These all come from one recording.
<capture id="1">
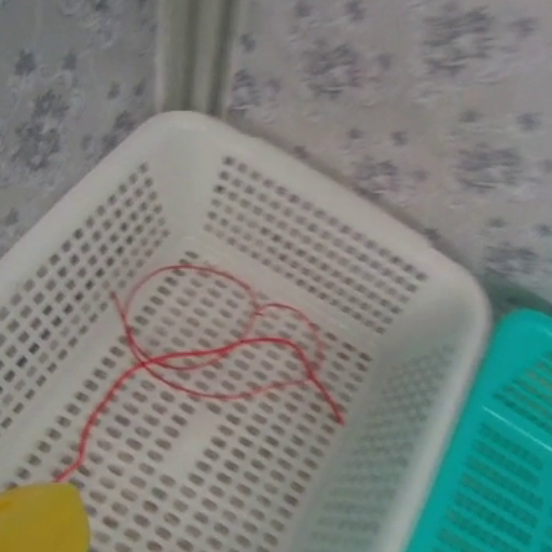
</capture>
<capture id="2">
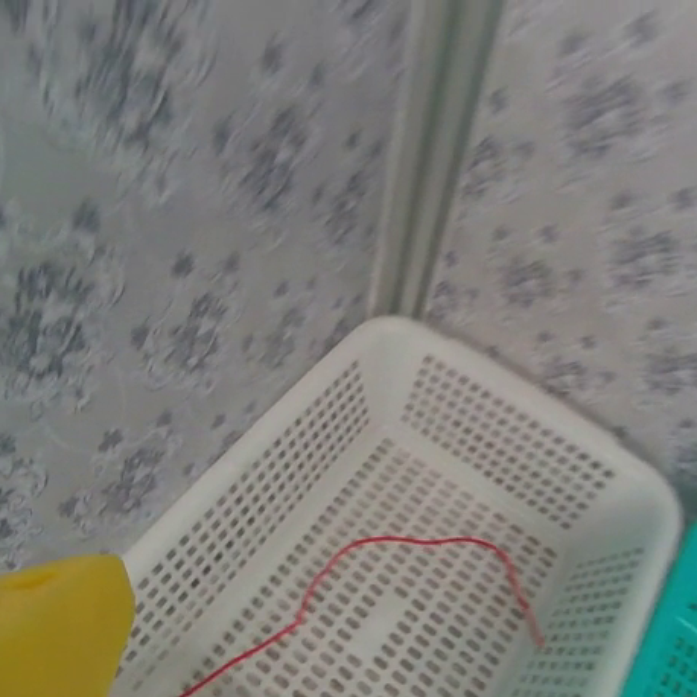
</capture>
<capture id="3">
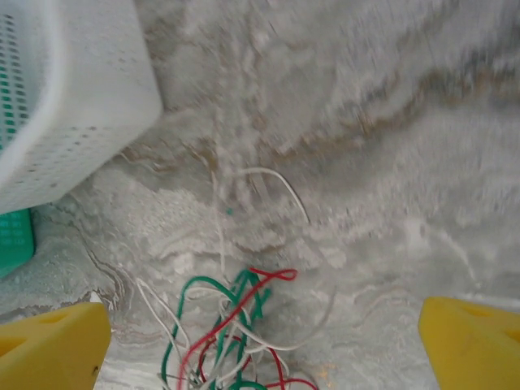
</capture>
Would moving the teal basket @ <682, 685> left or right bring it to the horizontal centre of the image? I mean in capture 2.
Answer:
left
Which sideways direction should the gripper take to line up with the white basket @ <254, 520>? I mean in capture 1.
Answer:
left
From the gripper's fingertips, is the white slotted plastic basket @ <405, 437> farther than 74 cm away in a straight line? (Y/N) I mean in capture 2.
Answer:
N
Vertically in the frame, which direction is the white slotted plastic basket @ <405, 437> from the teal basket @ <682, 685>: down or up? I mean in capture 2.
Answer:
up
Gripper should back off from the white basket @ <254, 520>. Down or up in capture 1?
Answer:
up
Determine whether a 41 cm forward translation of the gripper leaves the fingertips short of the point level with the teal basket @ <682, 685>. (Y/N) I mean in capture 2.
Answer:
N
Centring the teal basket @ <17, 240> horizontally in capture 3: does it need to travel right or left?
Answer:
right
